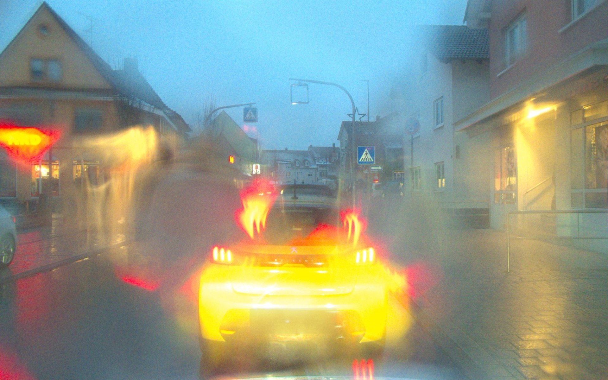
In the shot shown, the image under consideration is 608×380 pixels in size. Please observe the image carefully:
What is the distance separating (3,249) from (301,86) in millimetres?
14632

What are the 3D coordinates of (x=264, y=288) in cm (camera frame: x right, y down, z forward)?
(-37, 81, 424)

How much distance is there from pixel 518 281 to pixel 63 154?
3226 cm

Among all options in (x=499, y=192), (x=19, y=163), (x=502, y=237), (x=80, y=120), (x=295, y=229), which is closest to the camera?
(x=295, y=229)

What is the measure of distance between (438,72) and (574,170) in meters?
12.7

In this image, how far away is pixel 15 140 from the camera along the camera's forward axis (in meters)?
33.2

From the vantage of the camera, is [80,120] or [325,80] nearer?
[325,80]

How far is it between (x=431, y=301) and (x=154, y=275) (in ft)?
16.5

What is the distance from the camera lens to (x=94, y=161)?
33.8m

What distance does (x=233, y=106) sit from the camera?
28.8 meters

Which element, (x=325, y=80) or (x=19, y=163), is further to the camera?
(x=19, y=163)

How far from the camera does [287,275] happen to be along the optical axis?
422cm

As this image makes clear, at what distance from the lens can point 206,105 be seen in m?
28.5

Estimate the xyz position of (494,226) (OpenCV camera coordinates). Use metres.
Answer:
(6.14, 1.24, 16.88)

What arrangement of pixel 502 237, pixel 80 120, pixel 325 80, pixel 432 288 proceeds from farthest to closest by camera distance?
pixel 80 120 → pixel 325 80 → pixel 502 237 → pixel 432 288

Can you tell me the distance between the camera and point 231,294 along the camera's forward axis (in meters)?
4.27

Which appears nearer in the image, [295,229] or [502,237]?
[295,229]

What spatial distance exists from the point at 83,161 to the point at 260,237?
105 ft

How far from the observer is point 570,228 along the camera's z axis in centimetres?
1146

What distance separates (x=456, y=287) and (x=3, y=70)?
114 ft

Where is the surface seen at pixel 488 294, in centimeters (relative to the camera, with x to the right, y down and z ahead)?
(251, 143, 715)

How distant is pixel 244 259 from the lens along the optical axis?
4.29 metres

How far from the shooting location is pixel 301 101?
22177mm
